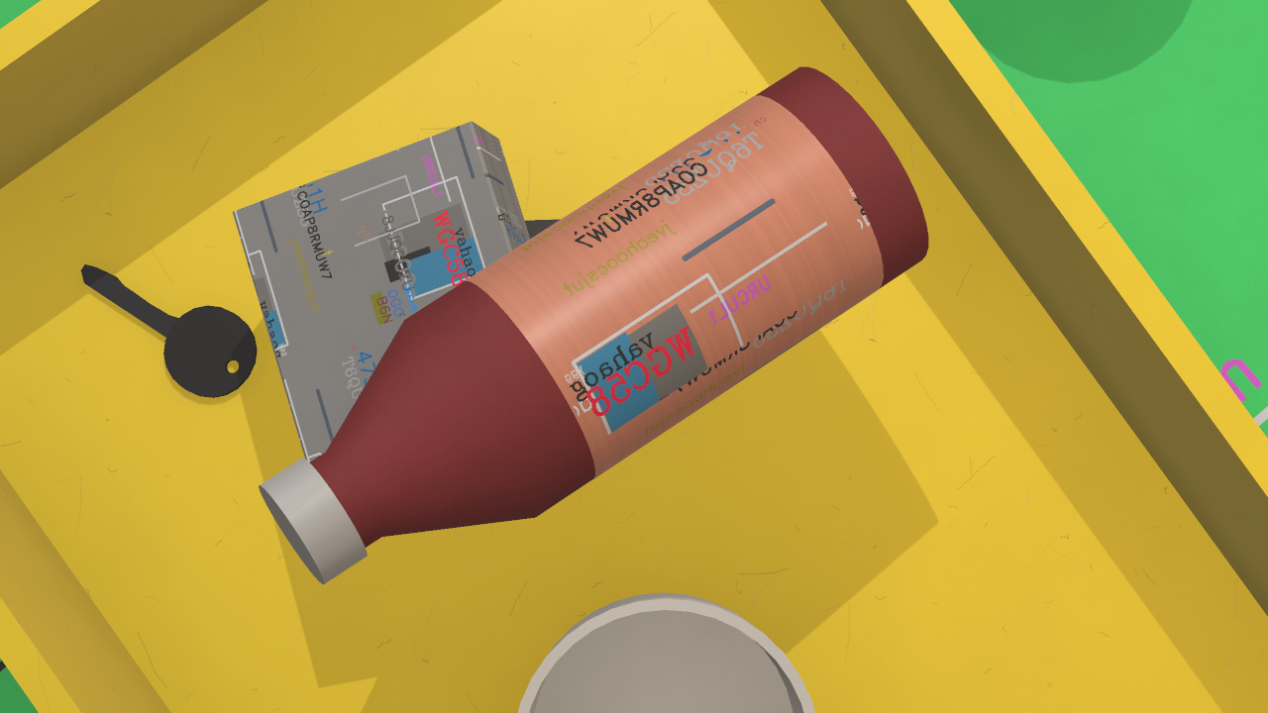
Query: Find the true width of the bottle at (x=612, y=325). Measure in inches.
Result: Around 2.4in across.
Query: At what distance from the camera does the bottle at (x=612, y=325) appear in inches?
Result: 29.3in or so.
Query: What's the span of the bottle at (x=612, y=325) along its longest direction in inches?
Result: I'd put the bottle at (x=612, y=325) at 7.2in.
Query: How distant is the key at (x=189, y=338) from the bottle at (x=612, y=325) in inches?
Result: Around 7.5in, point to point.
